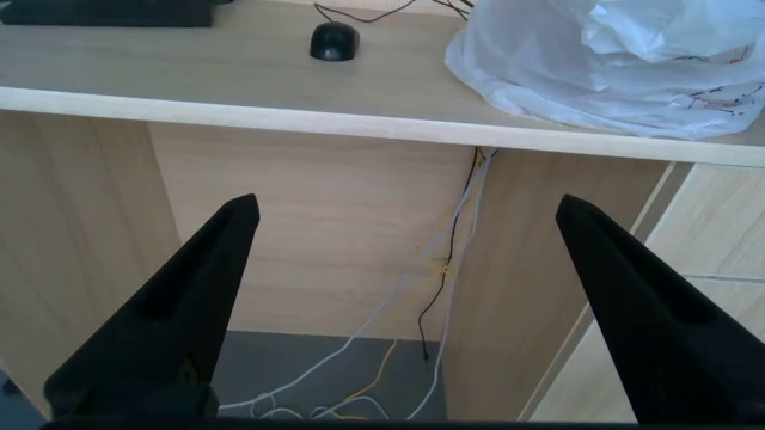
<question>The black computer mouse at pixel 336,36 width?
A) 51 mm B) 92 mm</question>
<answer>A)</answer>
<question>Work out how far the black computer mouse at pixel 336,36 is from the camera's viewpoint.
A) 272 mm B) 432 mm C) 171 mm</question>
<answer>B)</answer>
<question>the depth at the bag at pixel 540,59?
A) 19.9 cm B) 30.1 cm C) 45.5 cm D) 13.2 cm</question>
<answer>B)</answer>
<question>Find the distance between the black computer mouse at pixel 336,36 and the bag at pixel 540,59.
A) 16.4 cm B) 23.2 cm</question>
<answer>B)</answer>
